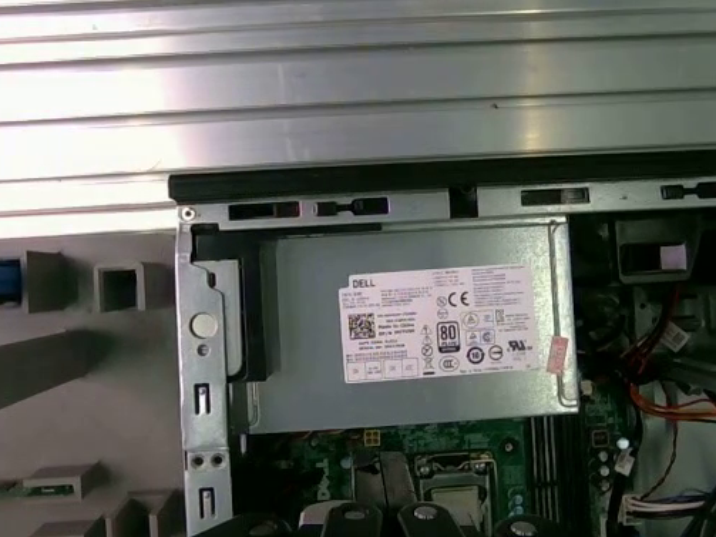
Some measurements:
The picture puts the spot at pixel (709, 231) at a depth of 30.6 centimeters.
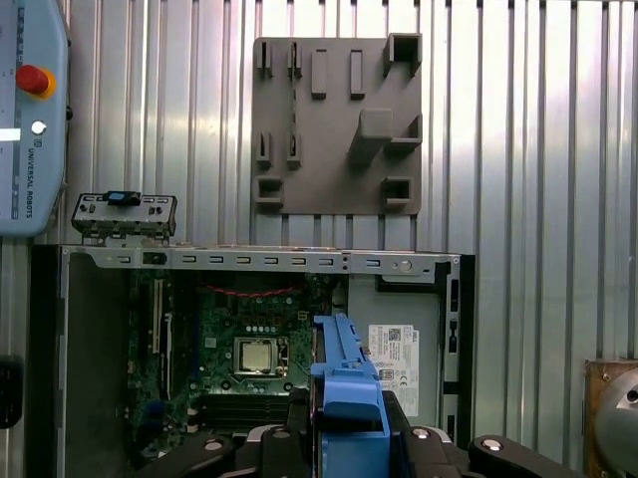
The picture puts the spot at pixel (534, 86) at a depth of 49.4 centimeters.
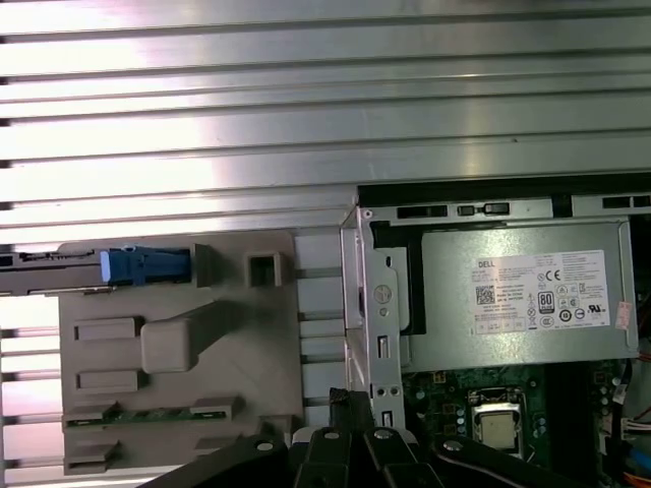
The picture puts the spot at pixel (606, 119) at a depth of 38.8 centimeters.
